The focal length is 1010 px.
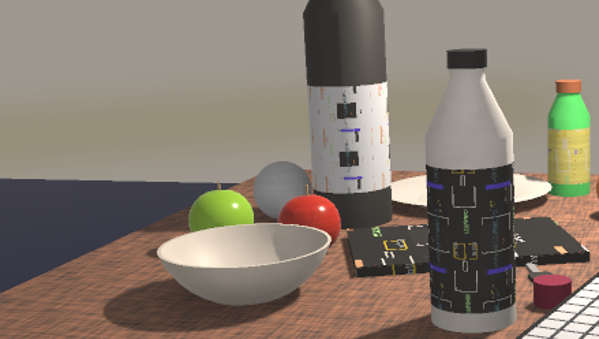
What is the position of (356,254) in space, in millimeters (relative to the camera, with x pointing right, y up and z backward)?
(54, -81, -954)

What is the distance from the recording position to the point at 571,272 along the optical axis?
0.885m

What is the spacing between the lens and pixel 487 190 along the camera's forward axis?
73.1 centimetres

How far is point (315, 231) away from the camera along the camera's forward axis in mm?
915

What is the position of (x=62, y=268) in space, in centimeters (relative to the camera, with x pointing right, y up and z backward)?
(-23.2, -9.7, -101.1)

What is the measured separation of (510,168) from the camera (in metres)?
0.743

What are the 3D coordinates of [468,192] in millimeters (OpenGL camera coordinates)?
(124, -16, -731)

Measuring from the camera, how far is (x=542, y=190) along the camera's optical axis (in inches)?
45.97

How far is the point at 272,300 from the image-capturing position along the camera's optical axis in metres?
0.858

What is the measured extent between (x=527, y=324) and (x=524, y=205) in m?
0.414

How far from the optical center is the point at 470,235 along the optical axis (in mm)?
737

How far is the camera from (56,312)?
0.871m

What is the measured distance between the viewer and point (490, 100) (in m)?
0.738
